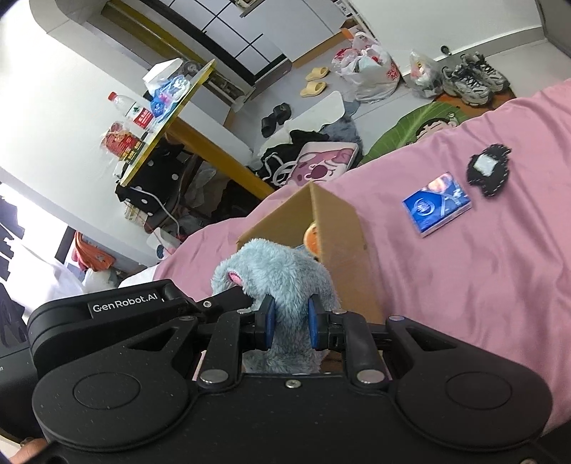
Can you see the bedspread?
Yes
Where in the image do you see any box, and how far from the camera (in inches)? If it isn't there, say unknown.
<339, 228>, 10.8 in
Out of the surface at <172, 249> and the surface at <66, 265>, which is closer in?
The surface at <172, 249>, it seems.
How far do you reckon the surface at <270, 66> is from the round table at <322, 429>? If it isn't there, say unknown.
unknown
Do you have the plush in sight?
Yes
